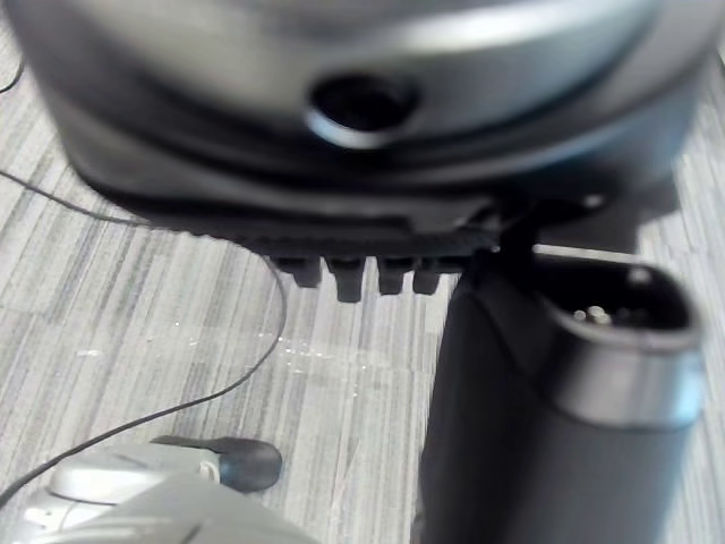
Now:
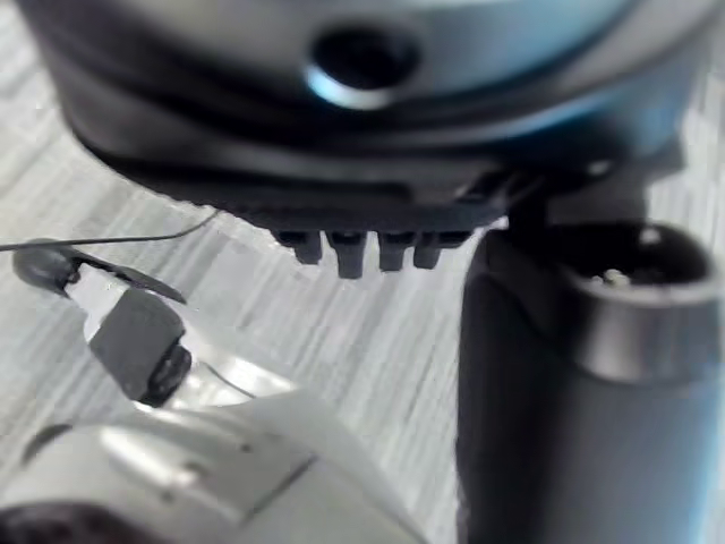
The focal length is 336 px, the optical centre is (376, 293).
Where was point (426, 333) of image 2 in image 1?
hidden
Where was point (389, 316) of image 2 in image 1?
hidden
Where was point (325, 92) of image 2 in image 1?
moved
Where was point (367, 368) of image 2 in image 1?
hidden
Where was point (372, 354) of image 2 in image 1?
hidden
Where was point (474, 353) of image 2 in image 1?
on the gripper
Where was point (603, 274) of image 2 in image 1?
on the gripper
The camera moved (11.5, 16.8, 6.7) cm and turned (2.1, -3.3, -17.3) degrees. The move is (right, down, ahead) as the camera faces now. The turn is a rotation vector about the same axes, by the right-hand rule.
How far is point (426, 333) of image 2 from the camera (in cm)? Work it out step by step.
Same point in image 1: hidden, so can't triangulate
Depth ≈ 64.7 cm
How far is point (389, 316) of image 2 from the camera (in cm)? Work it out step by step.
Same point in image 1: hidden, so can't triangulate
Depth ≈ 63.0 cm
